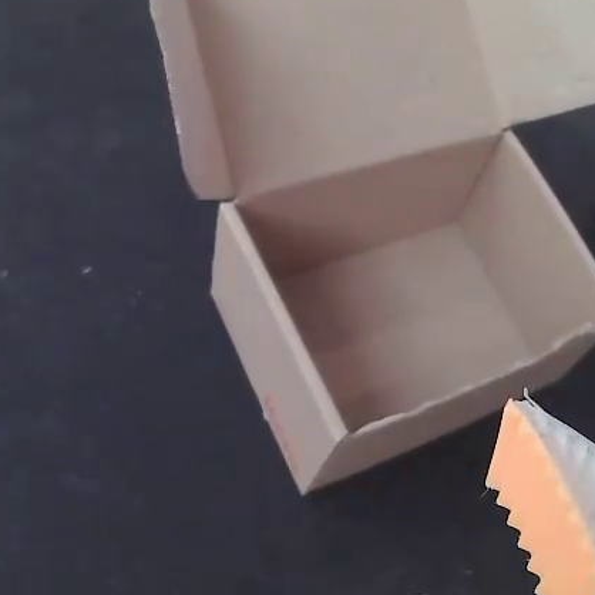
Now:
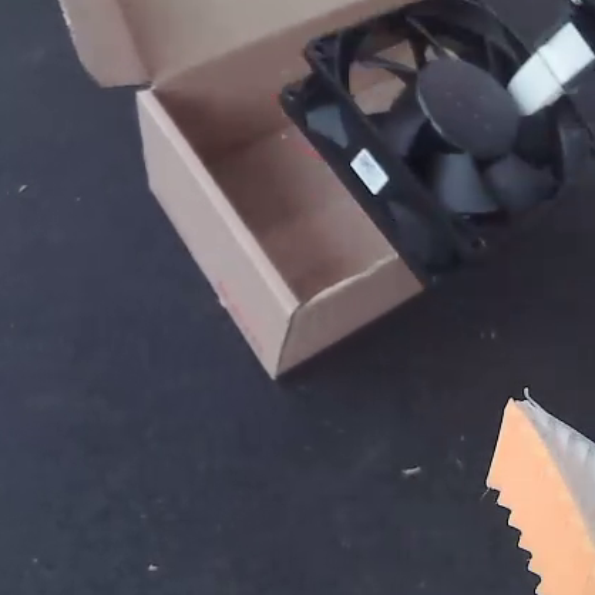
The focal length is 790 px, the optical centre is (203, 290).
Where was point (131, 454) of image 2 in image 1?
[157, 545]
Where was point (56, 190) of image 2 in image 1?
[120, 280]
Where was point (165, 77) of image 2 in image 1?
[250, 194]
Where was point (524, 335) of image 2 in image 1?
hidden
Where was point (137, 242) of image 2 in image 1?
[192, 345]
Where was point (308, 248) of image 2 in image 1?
[353, 376]
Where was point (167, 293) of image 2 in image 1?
[214, 399]
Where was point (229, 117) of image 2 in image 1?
[300, 240]
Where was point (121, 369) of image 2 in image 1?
[159, 464]
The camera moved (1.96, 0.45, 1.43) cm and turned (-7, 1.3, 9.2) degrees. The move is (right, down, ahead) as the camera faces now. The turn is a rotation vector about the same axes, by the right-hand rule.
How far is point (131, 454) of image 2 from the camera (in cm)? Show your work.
In image 1: (157, 545)
Lens distortion: too large to triangulate
Depth ≈ 36.9 cm
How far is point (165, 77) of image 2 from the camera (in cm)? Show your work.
In image 1: (250, 194)
Lens distortion: too large to triangulate
Depth ≈ 33.9 cm
